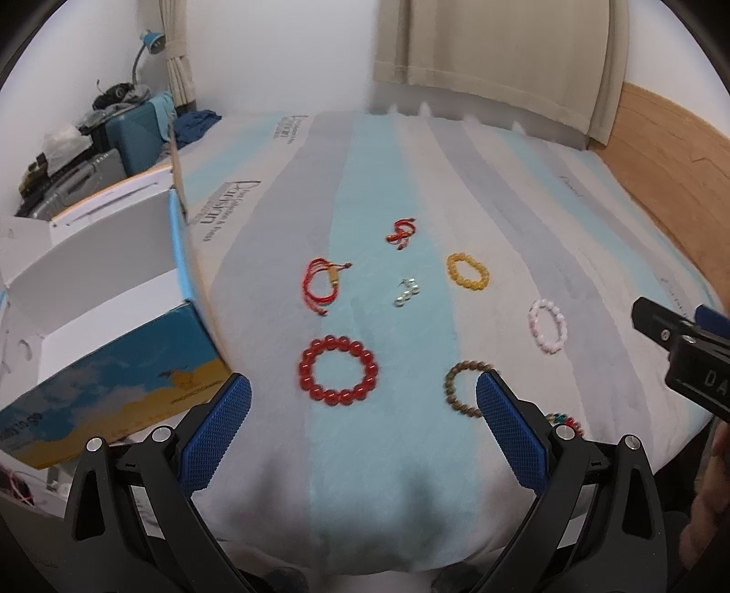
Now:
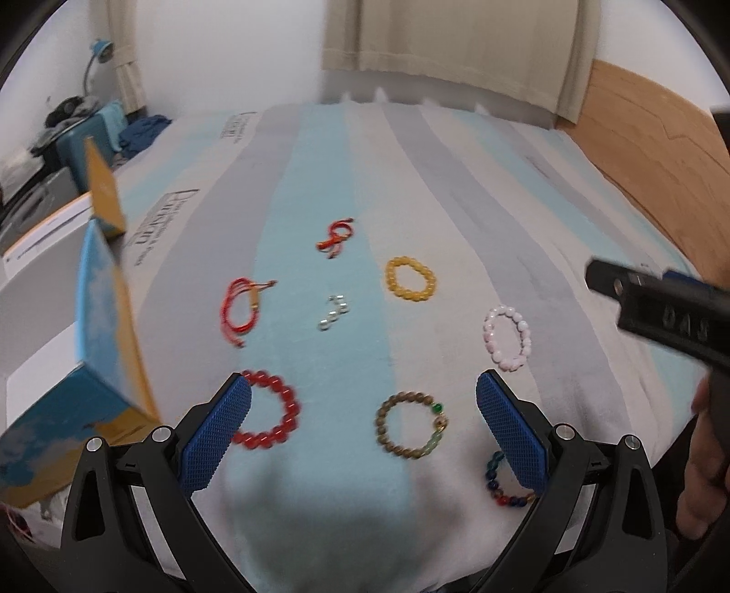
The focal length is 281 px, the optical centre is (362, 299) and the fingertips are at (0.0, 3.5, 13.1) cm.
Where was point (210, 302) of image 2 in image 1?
[289, 276]
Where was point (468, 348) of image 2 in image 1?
[518, 330]
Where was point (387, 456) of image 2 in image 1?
[454, 414]
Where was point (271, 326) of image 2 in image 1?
[350, 300]
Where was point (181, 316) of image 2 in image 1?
[261, 287]
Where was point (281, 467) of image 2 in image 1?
[360, 421]
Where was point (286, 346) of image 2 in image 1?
[365, 317]
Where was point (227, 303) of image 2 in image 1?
[307, 278]
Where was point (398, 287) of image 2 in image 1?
[459, 277]
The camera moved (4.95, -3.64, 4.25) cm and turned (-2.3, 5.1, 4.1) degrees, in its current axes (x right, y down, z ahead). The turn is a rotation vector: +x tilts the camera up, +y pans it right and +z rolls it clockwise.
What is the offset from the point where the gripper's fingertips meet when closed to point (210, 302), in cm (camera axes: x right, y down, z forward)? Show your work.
Same point in image 1: (289, 276)
Lens distortion: too large to triangulate
Estimated depth ≈ 28.3 cm
Right of the camera ≈ -17.2 cm
Down from the camera ≈ 0.4 cm
From the fingertips = (right, down, depth) - fingertips = (-17.2, 0.4, 28.3) - (0.0, 3.5, 13.1) = (-17.2, -3.1, 15.2) cm
Between the fingers? no
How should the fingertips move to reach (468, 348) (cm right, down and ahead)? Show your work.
Same point in image 1: (518, 330)
Lens distortion: significant, but it mostly cancels in the depth
With the camera's turn undone = (518, 330) rotated by (2.3, -5.1, -4.1) degrees = (488, 308)
Parallax in y = 308 - 348 = -40 px
Pixels from centre = 308 - 299 = 9 px
Depth = (focal length * move down - pixels from centre * move ahead) / parallax = (281 * (-3.64) - 9 * 4.25) / (-40) = (-1022.84 - 38.25) / (-40) = -1061.09 / (-40) = 26.5 cm
Right of the camera ≈ 10.6 cm
Down from the camera ≈ 4.9 cm
From the fingertips = (right, down, depth) - fingertips = (10.6, 4.9, 26.5) - (0.0, 3.5, 13.1) = (10.6, 1.4, 13.4) cm
Between the fingers? no
